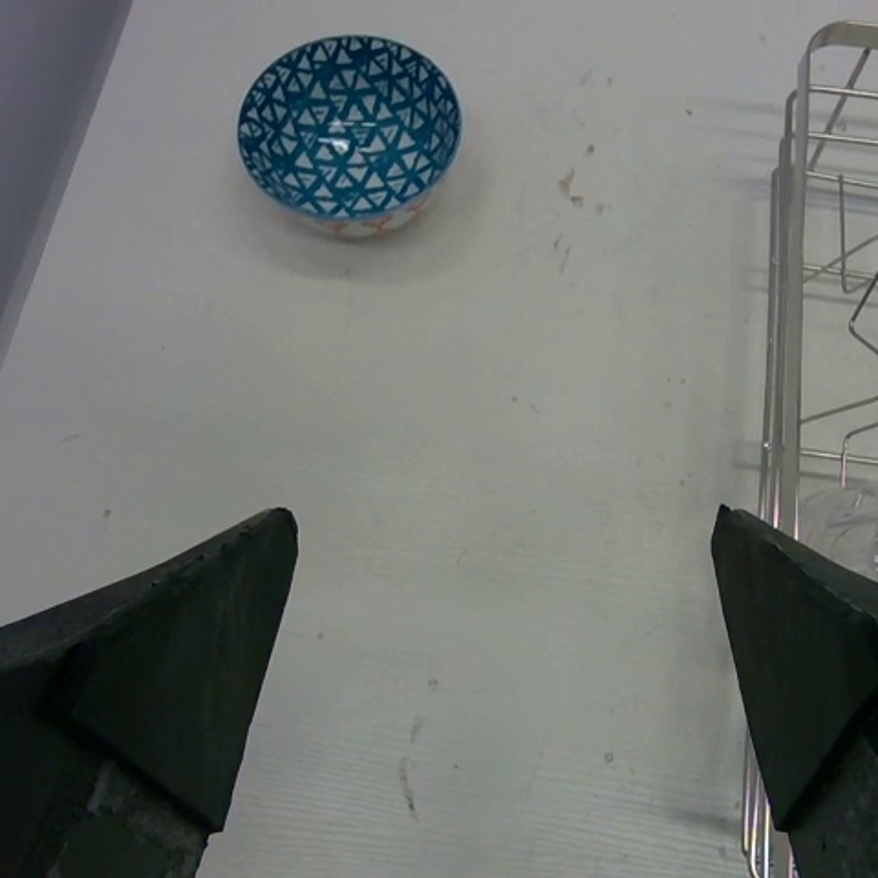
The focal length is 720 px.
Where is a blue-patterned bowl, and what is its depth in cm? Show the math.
Position in the image: (348, 128)
Edge pixels: (302, 213), (396, 44)
Span in the image = √((396 - 302)² + (213 - 44)²) = 193 px
Real span ≈ 10.6 cm
Distance from the camera = focal length · real span / span in the image = 720 · 10.6 / 193 = 39.5 cm
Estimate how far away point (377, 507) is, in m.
0.375
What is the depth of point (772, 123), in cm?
44.9
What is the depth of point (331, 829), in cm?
33.3
